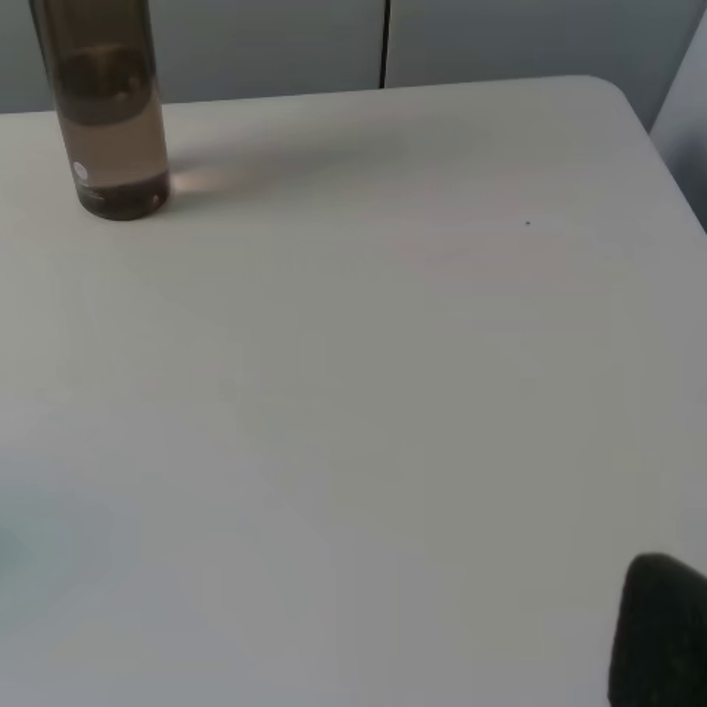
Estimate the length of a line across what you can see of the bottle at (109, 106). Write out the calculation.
Physical span ≈ 5.1 cm
Edge pixels: (57, 113), (158, 100)
Span in the image = √((158 − 57)² + (113 − 100)²) = 102 px
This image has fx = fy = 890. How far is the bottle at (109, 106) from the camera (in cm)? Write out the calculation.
Depth = focal length × physical span / span in the image = 890 × 5.1 / 102 = 44.5 cm
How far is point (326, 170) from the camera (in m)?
0.51
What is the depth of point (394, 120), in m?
0.55
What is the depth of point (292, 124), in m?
0.55
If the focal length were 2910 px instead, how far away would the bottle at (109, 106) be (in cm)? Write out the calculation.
Depth = focal length × physical span / span in the image = 2910 × 5.1 / 102 = 145.5 cm
